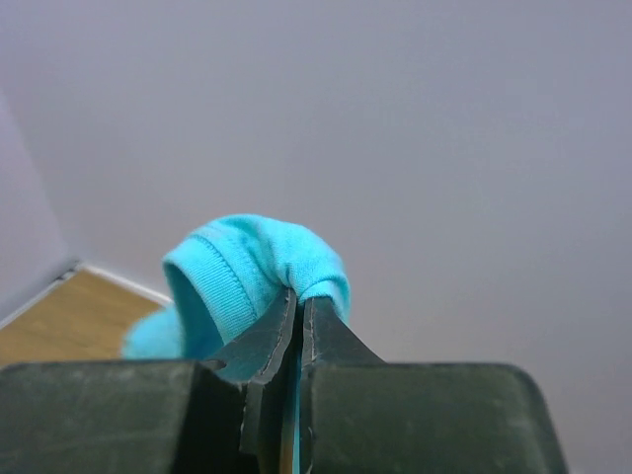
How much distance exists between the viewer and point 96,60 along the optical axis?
0.58 meters

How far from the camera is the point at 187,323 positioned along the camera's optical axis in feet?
0.54

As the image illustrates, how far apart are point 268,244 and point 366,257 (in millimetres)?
452

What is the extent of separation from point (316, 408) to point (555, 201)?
49.3 cm

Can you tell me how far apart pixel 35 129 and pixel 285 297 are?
0.83m

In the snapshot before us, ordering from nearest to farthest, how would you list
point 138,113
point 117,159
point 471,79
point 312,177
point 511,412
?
point 511,412 → point 471,79 → point 312,177 → point 138,113 → point 117,159

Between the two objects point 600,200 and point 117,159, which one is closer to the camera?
point 600,200

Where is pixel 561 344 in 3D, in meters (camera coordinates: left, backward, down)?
(-0.336, -0.533, 0.144)

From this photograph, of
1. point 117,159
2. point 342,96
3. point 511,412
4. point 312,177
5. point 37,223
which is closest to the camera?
point 511,412

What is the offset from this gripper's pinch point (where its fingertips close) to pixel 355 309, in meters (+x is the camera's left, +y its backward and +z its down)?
(-0.069, -0.506, 0.097)

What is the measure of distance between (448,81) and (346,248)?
272mm

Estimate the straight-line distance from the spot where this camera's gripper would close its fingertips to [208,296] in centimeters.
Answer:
3.5

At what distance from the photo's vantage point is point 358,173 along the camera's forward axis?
521 millimetres

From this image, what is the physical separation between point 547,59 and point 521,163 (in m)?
0.11

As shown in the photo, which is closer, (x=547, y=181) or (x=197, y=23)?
(x=547, y=181)

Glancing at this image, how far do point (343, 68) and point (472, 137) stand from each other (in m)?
0.17

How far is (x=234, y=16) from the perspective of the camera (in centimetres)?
47.0

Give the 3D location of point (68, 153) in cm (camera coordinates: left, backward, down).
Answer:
(46.8, -72.5, -16.2)

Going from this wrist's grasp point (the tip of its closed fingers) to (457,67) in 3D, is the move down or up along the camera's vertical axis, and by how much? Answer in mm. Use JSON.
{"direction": "up", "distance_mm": 200}

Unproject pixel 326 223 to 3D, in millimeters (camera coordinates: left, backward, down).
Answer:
(-12, -582, -24)

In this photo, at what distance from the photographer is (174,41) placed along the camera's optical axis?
51.8 centimetres

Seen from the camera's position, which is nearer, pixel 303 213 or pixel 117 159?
pixel 303 213

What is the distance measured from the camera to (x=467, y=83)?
412mm

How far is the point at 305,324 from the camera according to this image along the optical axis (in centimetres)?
10.0

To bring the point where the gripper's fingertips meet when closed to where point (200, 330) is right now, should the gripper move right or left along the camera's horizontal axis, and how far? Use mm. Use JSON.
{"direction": "left", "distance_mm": 45}

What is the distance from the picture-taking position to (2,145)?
70.3cm

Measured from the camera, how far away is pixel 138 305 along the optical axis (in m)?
0.84
